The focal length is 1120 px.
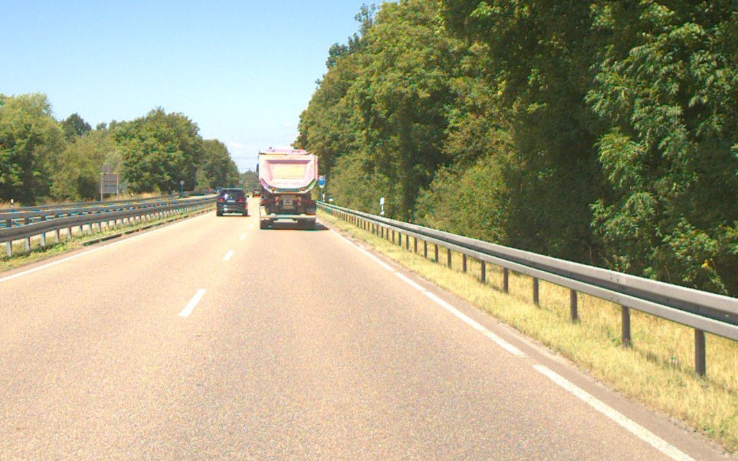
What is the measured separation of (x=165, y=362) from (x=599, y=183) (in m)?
15.3

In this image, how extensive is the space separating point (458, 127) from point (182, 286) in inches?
1215

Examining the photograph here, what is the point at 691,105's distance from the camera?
61.8 ft

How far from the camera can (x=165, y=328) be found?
13.0m

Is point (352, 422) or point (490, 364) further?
point (490, 364)

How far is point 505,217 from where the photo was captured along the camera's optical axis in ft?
103

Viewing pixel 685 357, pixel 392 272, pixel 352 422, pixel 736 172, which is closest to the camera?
pixel 352 422

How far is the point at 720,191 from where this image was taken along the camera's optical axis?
15.9 metres

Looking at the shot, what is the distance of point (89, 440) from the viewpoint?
7.02 m

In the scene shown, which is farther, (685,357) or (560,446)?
(685,357)

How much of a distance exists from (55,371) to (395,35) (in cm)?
4218

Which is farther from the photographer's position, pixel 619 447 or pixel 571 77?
pixel 571 77

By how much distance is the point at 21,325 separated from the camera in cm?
1298

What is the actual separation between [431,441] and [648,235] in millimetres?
12300

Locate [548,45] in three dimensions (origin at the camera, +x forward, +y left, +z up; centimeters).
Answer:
(2637, -418, 413)

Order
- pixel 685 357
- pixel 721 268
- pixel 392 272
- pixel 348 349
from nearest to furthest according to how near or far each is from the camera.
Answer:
pixel 685 357, pixel 348 349, pixel 721 268, pixel 392 272

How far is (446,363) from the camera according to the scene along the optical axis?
1062cm

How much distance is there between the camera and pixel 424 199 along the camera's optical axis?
47052mm

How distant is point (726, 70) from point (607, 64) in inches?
129

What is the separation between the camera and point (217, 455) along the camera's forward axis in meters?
6.62

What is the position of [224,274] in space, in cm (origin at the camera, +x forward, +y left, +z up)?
(2134, 277, -81)

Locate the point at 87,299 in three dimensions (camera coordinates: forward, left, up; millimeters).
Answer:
(16155, 4095, -970)

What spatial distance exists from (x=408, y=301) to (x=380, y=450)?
960 centimetres
